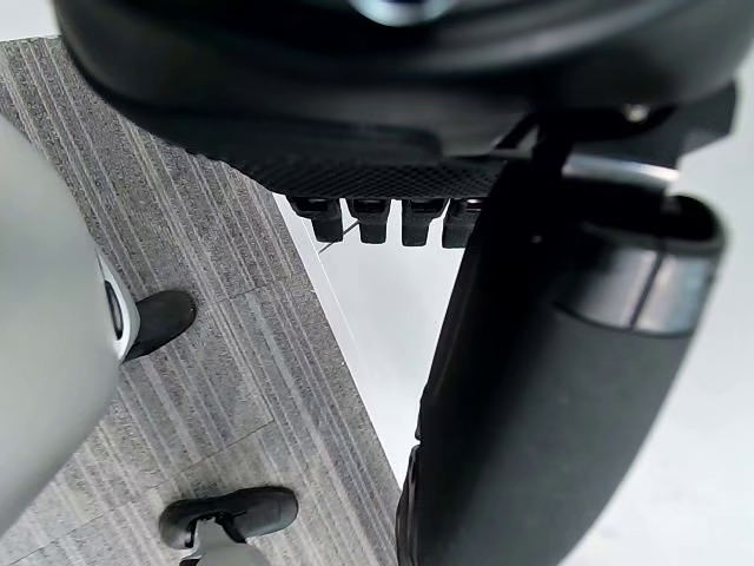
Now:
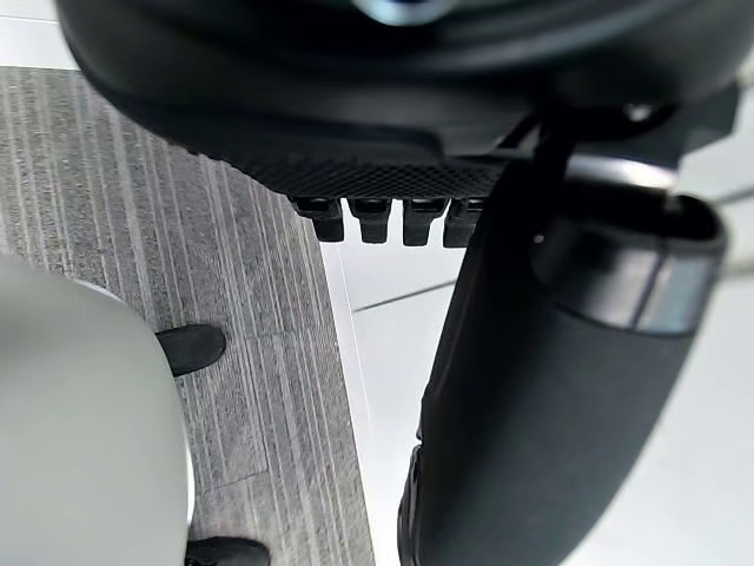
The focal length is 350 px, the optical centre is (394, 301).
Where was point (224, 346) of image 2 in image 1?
[195, 312]
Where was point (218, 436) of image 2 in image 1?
[217, 400]
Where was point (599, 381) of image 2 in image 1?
on the gripper
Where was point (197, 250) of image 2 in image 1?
[141, 220]
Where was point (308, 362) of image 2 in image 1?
[288, 314]
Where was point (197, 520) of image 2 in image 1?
[217, 478]
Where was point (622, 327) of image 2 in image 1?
on the gripper
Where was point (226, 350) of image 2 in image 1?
[200, 317]
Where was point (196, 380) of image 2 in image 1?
[178, 351]
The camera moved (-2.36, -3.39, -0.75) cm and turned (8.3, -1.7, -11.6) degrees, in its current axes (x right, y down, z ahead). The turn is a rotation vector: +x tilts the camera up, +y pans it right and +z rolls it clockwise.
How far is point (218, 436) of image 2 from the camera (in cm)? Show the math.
In image 1: (217, 400)
Lens distortion: small
Corrected for the turn = (217, 400) rotated by (-8.3, 1.7, 11.6) degrees = (200, 416)
Shift in y = 416 - 436 = -20 px
Pixels from centre = 416 - 301 = 115 px
Depth = (focal length * move down - pixels from centre * move ahead) / shift = (350 * (-3.39) - 115 * (-0.75)) / (-20) = (-1186.5 - (-86.25)) / (-20) = -1100.25 / (-20) = 55.0 cm
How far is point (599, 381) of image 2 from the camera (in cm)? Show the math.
In image 1: it moves with the camera, so can't triangulate
Depth ~ 4.3 cm
